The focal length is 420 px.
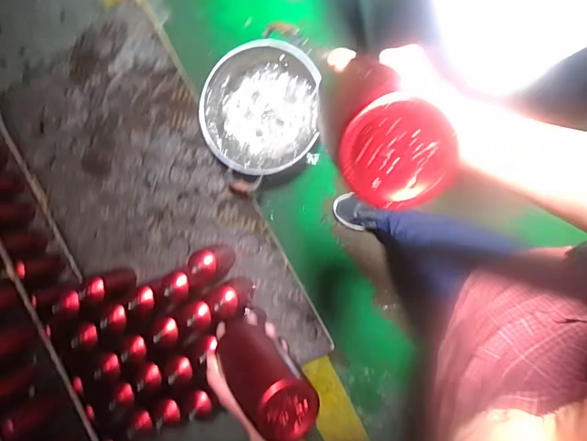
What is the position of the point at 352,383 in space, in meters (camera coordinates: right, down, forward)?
(0.174, 0.482, 1.253)

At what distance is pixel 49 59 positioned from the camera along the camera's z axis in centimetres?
127.5

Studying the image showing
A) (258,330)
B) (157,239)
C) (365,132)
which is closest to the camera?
(365,132)

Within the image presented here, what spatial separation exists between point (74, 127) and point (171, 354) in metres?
0.728

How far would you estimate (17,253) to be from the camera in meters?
1.113

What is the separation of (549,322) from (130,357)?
3.110 ft

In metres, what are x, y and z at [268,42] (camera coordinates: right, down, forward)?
(-0.065, -0.455, 1.052)

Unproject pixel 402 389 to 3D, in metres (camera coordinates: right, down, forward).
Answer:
(0.311, 0.481, 1.207)

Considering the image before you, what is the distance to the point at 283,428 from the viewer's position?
0.439 meters

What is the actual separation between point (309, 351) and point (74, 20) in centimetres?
125.6

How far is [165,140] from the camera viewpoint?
120.5cm

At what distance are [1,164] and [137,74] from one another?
0.463 metres

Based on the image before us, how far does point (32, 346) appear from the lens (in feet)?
3.429

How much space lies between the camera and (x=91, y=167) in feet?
4.046

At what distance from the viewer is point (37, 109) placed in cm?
121.9

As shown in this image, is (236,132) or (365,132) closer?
(365,132)

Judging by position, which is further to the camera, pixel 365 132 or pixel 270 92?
pixel 270 92

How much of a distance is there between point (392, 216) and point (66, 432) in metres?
0.912

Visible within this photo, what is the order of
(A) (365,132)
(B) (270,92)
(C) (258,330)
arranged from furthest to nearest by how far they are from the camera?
(B) (270,92) > (C) (258,330) > (A) (365,132)

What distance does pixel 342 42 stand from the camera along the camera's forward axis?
3.992 feet

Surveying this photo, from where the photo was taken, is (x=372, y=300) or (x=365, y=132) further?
(x=372, y=300)

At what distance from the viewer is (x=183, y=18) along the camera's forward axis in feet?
4.319

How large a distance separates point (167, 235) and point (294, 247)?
1.239 feet
